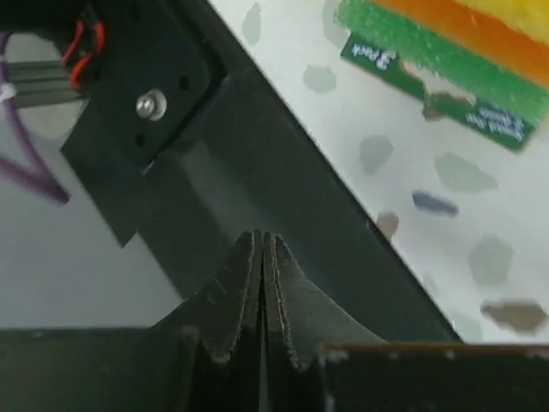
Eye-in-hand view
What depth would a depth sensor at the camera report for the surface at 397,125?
The camera is 0.180m from the surface at 397,125.
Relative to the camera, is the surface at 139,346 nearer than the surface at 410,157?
Yes
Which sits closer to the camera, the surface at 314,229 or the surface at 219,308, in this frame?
It looks like the surface at 219,308 is nearer.
